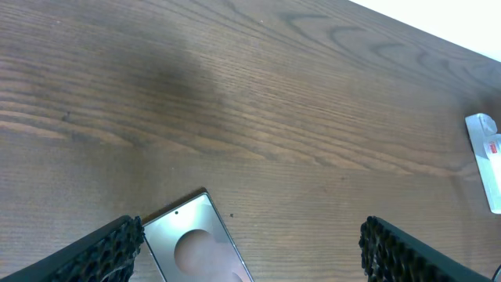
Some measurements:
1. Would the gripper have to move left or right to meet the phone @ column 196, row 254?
left
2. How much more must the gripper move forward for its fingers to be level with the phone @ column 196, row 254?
roughly 115 mm
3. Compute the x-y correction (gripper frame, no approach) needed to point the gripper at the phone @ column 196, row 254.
59 mm to the left; 150 mm down
